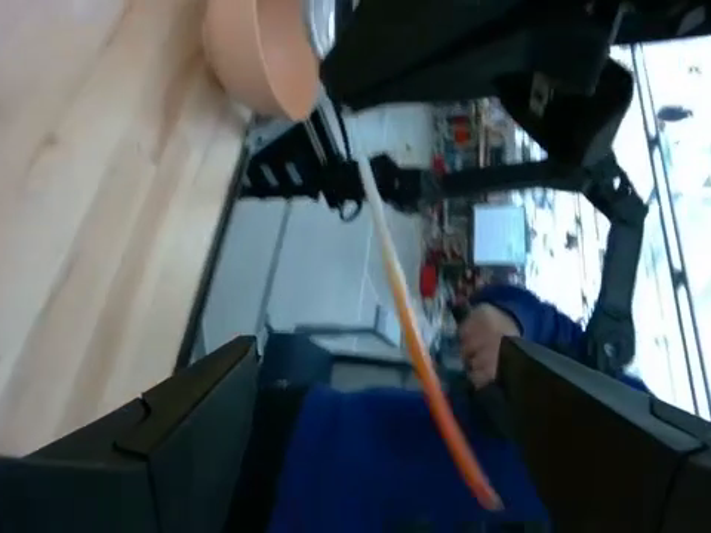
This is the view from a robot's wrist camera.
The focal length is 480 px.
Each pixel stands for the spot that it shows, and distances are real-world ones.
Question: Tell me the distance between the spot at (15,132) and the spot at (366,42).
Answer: 237 millimeters

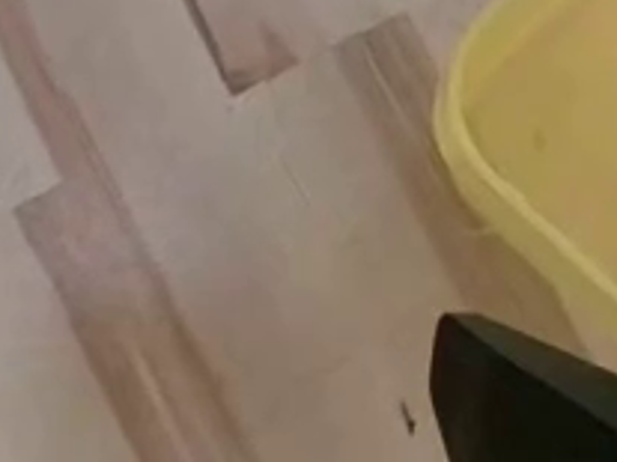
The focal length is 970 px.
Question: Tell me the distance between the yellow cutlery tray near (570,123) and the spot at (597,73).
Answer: 12 millimeters

